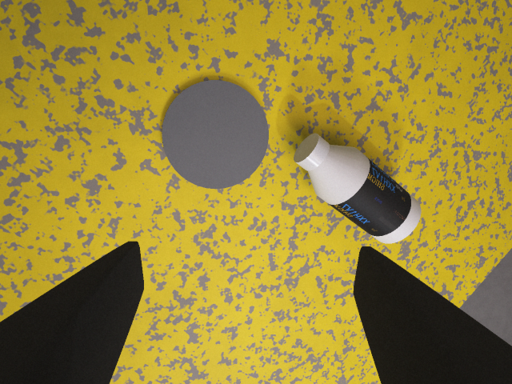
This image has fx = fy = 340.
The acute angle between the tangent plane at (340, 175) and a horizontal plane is 31 deg.
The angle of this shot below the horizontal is 69 deg.
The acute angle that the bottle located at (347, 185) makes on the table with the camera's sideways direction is 36 deg.
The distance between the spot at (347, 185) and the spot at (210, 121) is 125 mm.
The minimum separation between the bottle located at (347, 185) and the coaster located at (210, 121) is 25 mm.
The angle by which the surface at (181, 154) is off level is 0 deg.
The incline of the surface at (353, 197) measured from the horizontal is 27 deg.
